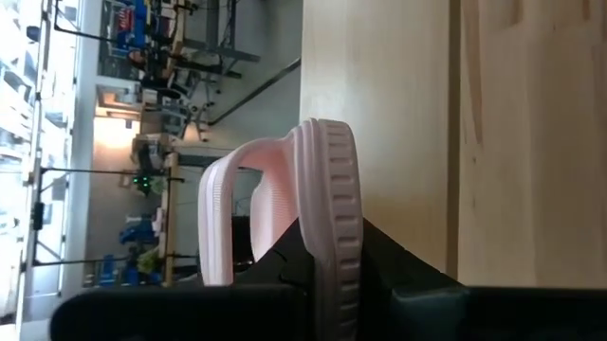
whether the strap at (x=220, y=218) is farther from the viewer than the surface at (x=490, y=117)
no

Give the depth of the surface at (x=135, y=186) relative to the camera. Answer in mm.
3590 mm.

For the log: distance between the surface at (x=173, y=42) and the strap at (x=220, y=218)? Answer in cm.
Somewhere around 353.7 cm.

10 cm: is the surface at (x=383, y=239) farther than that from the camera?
no

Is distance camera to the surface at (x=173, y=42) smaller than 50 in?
no

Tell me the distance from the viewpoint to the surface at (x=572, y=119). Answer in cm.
The surface at (x=572, y=119) sits about 25.5 cm away.

